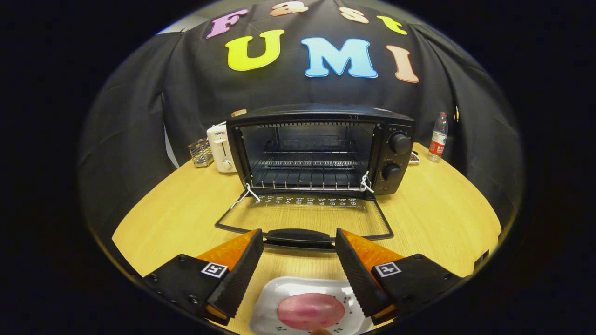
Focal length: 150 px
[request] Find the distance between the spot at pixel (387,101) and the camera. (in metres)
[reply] 0.602 metres.
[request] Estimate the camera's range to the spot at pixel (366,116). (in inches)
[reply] 7.7 inches.
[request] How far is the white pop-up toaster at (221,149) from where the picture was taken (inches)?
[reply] 13.9 inches.
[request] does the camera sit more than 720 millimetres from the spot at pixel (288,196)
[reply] No.
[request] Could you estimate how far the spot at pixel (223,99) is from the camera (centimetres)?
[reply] 61.0 centimetres.
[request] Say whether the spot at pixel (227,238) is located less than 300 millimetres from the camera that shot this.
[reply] Yes.
